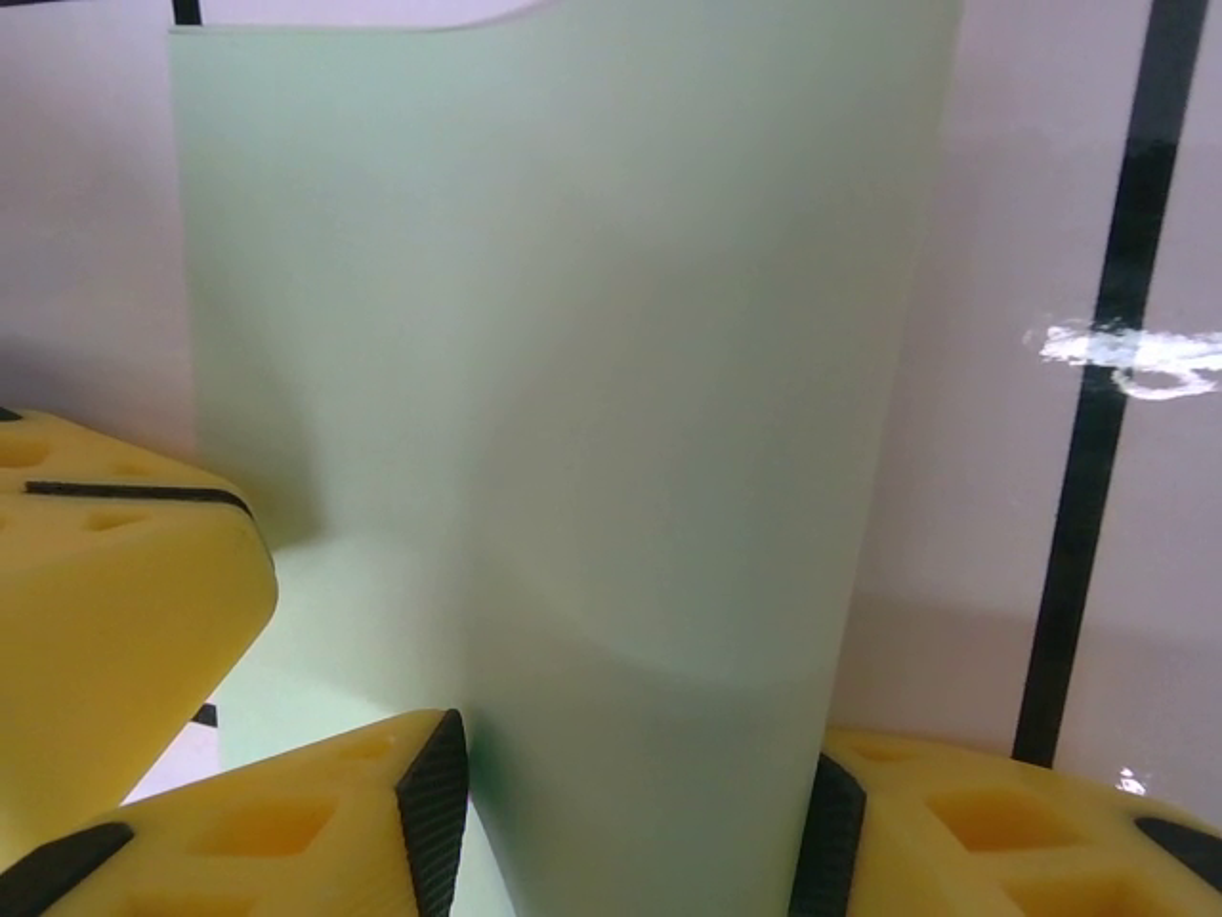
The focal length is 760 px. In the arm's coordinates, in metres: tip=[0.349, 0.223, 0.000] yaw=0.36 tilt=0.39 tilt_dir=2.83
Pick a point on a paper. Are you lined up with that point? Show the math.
Paper: pixel (548, 277)
Going straight down, the gripper lands at: (627, 745)
Offset right in the picture ≈ -0.004 m
Offset up in the picture ≈ 0.056 m
Picture right, in the arm's axes = (cos(yaw), sin(yaw)) = (cos(0.36), sin(0.36)) = (0.936, 0.352)
Picture up, in the arm's axes = (-sin(yaw), cos(yaw)) = (-0.352, 0.936)
Move = offset right × picture right + offset up × picture up = -0.004 × (0.936, 0.352) + 0.056 × (-0.352, 0.936) = (-0.023, 0.051) m
Target = tip + move = (0.349, 0.223) + (-0.023, 0.051) = (0.326, 0.274) m
Distance to move = √((-0.023)² + 0.051²) = 0.056 m
Lined up (within 0.02 m)? 0.056 ≥ 0.02, so no
